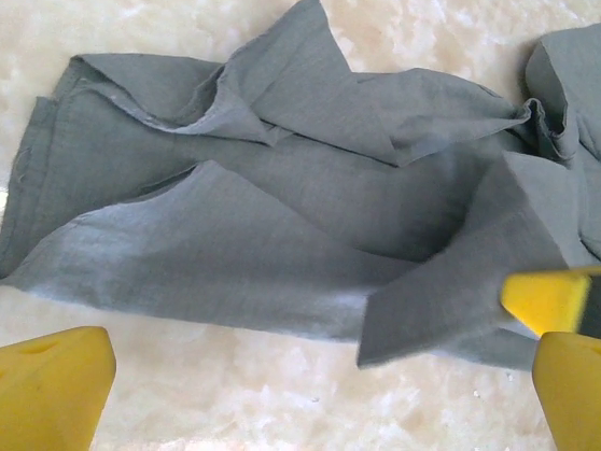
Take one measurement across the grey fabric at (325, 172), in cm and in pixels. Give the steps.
True size ≈ 22.5 cm
Endpoints: (320, 337), (331, 35)
Apparent size = sqrt((331 - 320)^2 + (337 - 35)^2) = 302 px
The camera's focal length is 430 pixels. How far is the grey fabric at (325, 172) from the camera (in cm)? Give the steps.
Distance = focal length * true size / apparent size = 430 * 22.5 / 302 = 32.0 cm
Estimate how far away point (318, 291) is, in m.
0.316
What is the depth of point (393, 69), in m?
0.362
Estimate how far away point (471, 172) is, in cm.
38.8
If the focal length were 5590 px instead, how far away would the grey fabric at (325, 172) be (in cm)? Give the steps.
Distance = focal length * true size / apparent size = 5590 * 22.5 / 302 = 416.5 cm
